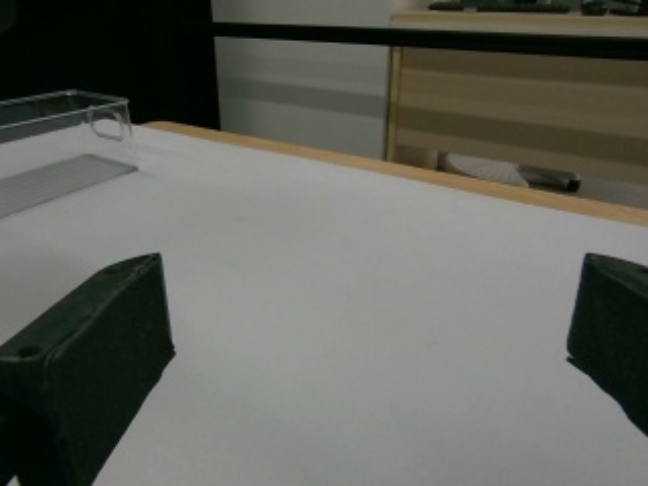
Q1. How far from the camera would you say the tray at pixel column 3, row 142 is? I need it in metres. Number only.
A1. 0.359

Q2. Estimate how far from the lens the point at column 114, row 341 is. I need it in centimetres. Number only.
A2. 7.3

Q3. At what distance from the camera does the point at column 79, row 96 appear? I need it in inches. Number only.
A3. 18.0

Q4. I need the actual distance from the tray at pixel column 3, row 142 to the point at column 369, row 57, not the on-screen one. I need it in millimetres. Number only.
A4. 1296

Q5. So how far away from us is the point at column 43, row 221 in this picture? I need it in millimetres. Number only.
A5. 373

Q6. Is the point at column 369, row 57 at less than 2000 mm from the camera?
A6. yes

